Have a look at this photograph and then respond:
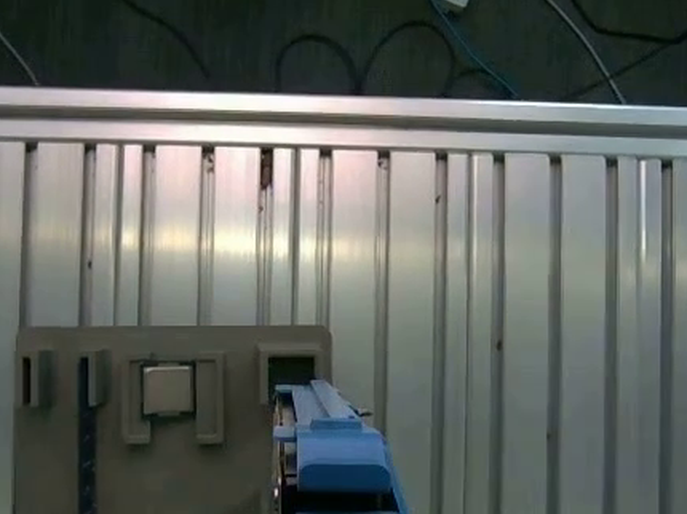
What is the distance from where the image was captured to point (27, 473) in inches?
15.26

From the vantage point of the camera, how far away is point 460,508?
425 millimetres

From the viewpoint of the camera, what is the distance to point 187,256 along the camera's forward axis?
423 millimetres

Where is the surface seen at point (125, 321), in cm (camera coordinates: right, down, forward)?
(-14.6, 4.3, 41.3)

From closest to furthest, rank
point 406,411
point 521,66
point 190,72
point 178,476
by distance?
point 178,476, point 406,411, point 190,72, point 521,66

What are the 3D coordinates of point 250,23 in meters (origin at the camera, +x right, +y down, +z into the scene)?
(-0.191, -0.471, 1.304)

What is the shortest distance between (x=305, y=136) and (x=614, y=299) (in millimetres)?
242

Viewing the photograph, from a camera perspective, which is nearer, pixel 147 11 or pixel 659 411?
pixel 659 411

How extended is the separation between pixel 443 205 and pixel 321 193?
8.5cm

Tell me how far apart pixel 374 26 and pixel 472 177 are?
0.972m

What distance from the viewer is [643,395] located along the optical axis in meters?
0.450

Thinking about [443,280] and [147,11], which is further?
[147,11]

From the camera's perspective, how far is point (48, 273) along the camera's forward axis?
412 millimetres

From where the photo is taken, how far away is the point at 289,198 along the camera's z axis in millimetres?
436

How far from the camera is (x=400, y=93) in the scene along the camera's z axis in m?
1.326

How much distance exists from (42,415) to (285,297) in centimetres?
17.8

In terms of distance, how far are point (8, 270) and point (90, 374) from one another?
9.8 centimetres

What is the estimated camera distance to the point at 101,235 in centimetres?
41.9

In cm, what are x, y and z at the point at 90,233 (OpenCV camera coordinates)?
(-17.3, -1.6, 42.1)

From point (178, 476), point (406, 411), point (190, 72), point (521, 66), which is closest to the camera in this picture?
point (178, 476)

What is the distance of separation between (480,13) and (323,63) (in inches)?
13.43

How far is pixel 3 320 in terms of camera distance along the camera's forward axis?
404mm

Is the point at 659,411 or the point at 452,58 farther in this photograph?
the point at 452,58
